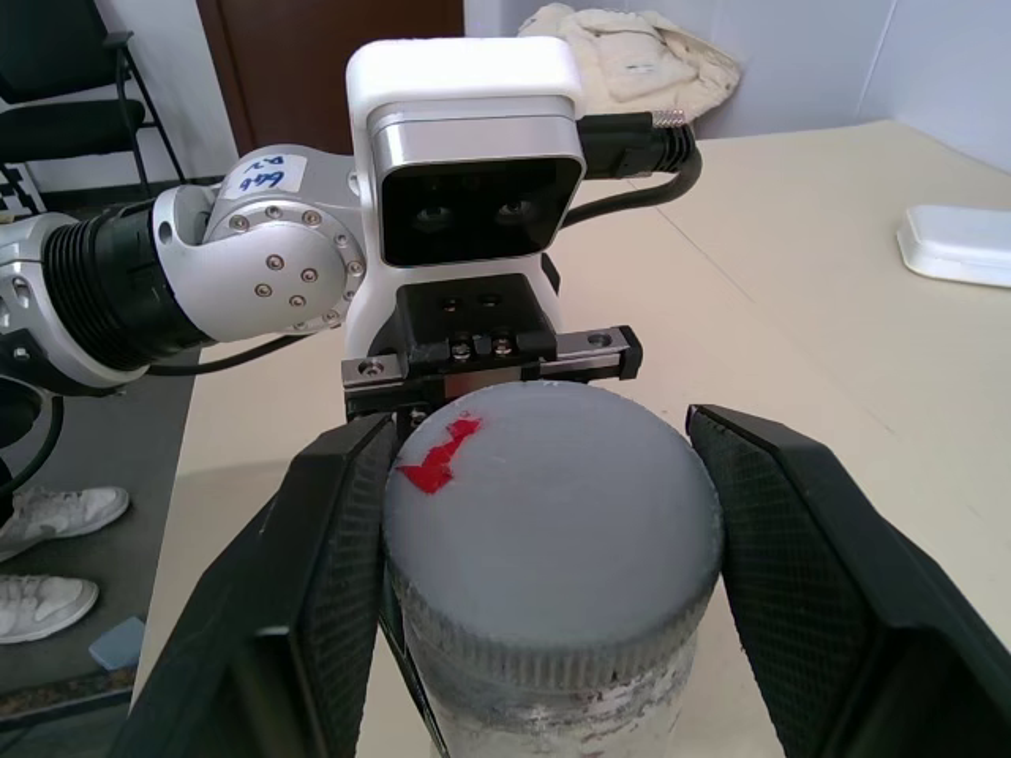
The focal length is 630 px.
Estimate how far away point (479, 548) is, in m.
0.08
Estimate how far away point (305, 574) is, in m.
0.06
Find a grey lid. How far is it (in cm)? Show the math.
Position in the image: (571, 537)
Opposite edges: (386, 532), (721, 532)
Span in the image = 721 - 386 = 335 px
Physical span ≈ 4.6 cm
Distance from the camera = focal length × physical span / span in the image = 630 × 4.6 / 335 = 8.7 cm
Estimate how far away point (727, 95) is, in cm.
101.6
